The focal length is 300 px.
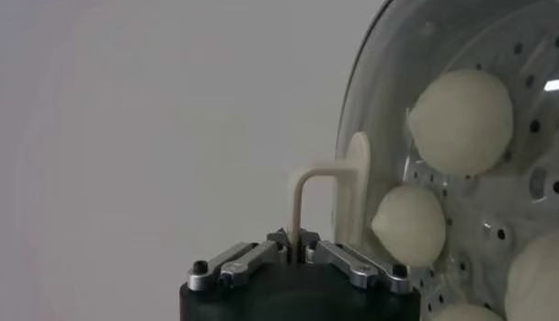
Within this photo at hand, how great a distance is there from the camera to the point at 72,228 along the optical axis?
1.575ft

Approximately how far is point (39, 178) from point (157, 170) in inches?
7.04

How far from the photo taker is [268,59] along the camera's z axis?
48.4 centimetres

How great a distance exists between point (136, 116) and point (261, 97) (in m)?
0.198

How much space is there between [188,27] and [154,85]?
0.103 meters

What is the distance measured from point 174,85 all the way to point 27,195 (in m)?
0.285

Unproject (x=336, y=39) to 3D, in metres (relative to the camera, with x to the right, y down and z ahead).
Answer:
(0.094, -0.198, 0.492)

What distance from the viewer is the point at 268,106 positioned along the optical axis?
492mm

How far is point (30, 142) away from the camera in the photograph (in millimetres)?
458

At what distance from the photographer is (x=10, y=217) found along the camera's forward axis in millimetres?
468

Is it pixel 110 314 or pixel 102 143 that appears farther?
pixel 110 314

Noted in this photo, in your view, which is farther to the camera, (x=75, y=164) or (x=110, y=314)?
(x=110, y=314)

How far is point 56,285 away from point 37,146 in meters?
0.227

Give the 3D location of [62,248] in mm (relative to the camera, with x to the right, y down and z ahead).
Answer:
(-348, 142, 483)

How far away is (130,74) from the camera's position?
463mm

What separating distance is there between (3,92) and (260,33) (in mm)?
395

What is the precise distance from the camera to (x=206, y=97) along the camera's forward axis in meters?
0.479

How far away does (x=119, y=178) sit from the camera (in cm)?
47.7

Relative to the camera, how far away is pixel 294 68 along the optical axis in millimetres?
490

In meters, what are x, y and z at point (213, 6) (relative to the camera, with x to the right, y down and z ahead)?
(-0.102, -0.238, 0.467)
